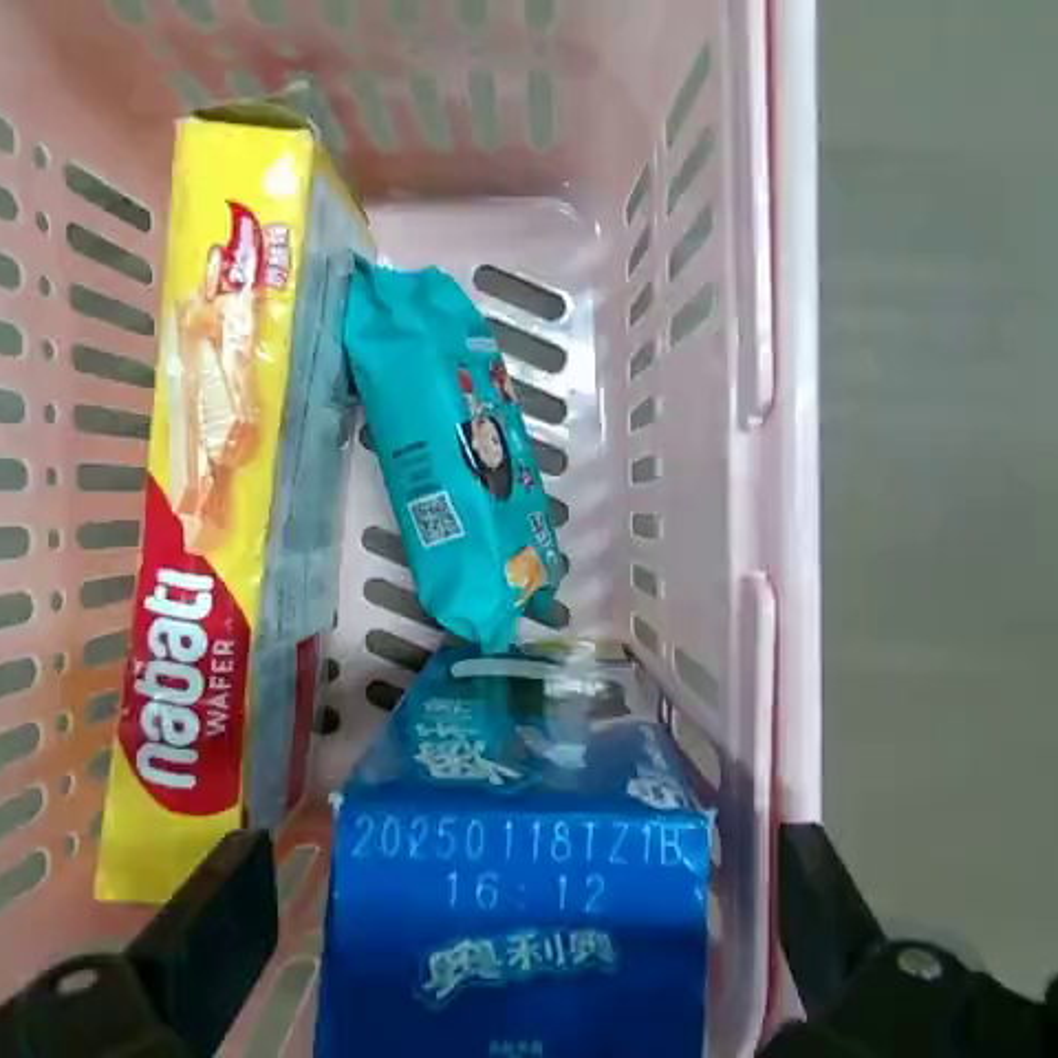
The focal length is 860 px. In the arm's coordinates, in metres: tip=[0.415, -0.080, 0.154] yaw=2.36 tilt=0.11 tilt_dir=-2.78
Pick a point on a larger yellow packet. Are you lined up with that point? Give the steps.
Larger yellow packet: at (214, 488)
Where the gripper would land: (533, 831)
Offset right in the image ≈ -0.077 m
Offset up in the image ≈ 0.065 m
Image right, in the arm's axes = (cos(yaw), sin(yaw)) = (cos(2.36), sin(2.36)) = (-0.710, 0.704)
Image up, in the arm's axes = (-sin(yaw), cos(yaw)) = (-0.704, -0.710)
Move = offset right × image right + offset up × image up = -0.077 × (-0.710, 0.704) + 0.065 × (-0.704, -0.710) = (0.009, -0.100) m
New position = tip + move = (0.415, -0.080) + (0.009, -0.100) = (0.424, -0.180) m
Distance to move = √(0.009² + (-0.100)²) = 0.100 m
Lined up (within 0.02 m)? 0.100 ≥ 0.02, so no
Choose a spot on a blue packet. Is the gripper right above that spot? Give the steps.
Blue packet: at (516, 871)
Where the gripper would land: (533, 831)
Offset right in the image ≈ -0.002 m
Offset up in the image ≈ 0.004 m
Image right, in the arm's axes = (cos(yaw), sin(yaw)) = (cos(2.36), sin(2.36)) = (-0.710, 0.704)
Image up, in the arm's axes = (-sin(yaw), cos(yaw)) = (-0.704, -0.710)
Move = offset right × image right + offset up × image up = -0.002 × (-0.710, 0.704) + 0.004 × (-0.704, -0.710) = (-0.001, -0.004) m
New position = tip + move = (0.415, -0.080) + (-0.001, -0.004) = (0.414, -0.084) m
Distance to move = √((-0.001)² + (-0.004)²) = 0.004 m
Lined up (within 0.02 m)? 0.004 < 0.02, so yes
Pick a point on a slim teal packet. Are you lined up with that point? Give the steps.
Slim teal packet: at (457, 472)
Where the gripper would land: (533, 831)
Offset right in the image ≈ -0.024 m
Offset up in the image ≈ 0.071 m
Image right, in the arm's axes = (cos(yaw), sin(yaw)) = (cos(2.36), sin(2.36)) = (-0.710, 0.704)
Image up, in the arm's axes = (-sin(yaw), cos(yaw)) = (-0.704, -0.710)
Move = offset right × image right + offset up × image up = -0.024 × (-0.710, 0.704) + 0.071 × (-0.704, -0.710) = (-0.033, -0.067) m
New position = tip + move = (0.415, -0.080) + (-0.033, -0.067) = (0.382, -0.147) m
Distance to move = √((-0.033)² + (-0.067)²) = 0.075 m
Lined up (within 0.02 m)? 0.075 ≥ 0.02, so no
